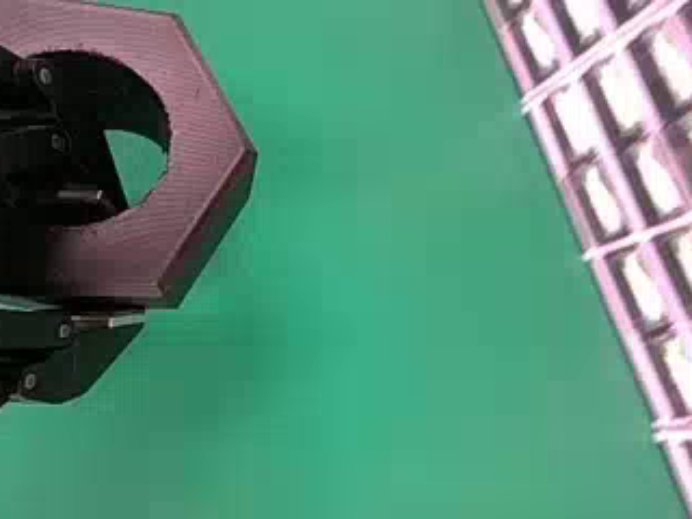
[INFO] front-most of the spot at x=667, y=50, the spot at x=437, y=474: the spot at x=437, y=474
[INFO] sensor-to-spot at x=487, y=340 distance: 0.357 m
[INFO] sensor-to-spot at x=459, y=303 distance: 0.355 m
